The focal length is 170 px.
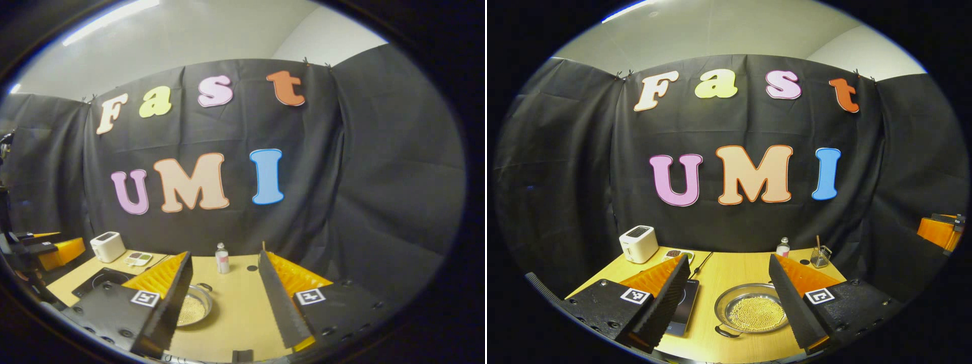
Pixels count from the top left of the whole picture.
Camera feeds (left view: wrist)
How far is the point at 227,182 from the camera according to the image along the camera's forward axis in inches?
33.57

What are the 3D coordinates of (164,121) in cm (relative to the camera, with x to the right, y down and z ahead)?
(-44.6, -41.1, 80.7)

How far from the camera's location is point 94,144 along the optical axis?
30.55 inches

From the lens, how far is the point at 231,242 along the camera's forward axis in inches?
34.59

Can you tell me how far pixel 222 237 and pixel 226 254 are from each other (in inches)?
7.11

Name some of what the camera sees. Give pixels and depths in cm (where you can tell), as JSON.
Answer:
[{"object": "cooktop", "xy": [101, 278]}, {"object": "handle", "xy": [206, 286], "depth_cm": 55.1}, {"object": "pot", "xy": [194, 310]}]

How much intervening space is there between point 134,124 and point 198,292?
1.094m

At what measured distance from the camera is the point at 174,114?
803mm

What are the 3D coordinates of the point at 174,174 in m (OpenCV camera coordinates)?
(-0.368, -0.047, 0.819)

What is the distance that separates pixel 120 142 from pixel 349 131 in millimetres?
1427

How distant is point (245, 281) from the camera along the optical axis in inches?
24.62

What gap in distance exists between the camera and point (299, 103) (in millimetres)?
831

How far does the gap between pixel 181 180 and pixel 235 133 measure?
0.408 m

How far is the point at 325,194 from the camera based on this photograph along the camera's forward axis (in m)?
0.880

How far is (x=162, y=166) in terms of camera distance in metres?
0.814
